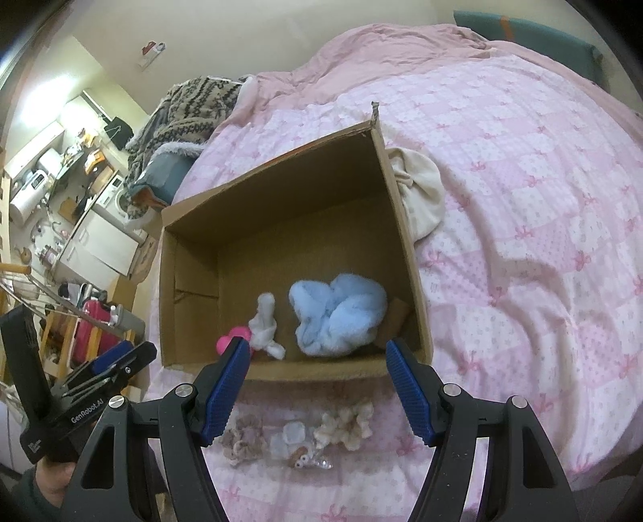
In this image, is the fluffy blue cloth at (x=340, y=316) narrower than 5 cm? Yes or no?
no
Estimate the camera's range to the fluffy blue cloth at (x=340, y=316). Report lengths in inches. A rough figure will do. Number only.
8
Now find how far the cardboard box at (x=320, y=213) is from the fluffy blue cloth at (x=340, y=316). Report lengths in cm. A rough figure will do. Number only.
15
